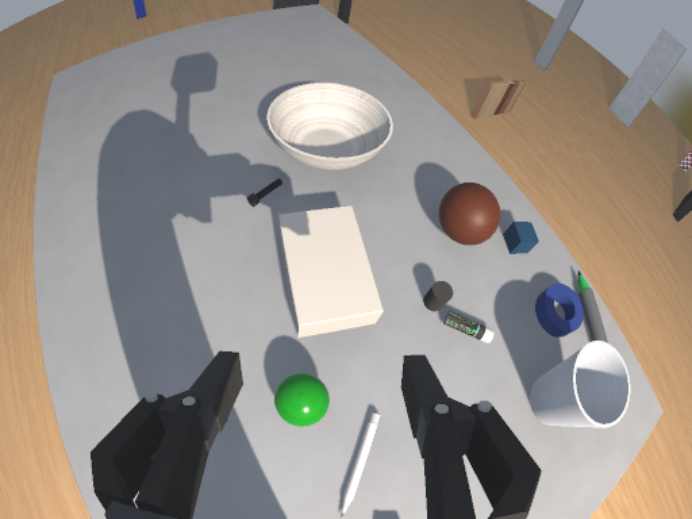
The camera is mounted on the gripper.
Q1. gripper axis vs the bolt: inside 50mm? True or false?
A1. False.

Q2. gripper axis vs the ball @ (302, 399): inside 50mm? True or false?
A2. False.

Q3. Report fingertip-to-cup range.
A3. 293mm.

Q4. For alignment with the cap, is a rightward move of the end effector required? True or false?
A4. True.

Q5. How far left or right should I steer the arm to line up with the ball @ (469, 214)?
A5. 130mm right.

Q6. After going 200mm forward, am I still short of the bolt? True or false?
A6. True.

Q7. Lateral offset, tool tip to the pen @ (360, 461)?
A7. 22mm right.

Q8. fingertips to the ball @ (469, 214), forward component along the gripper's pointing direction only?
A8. 194mm.

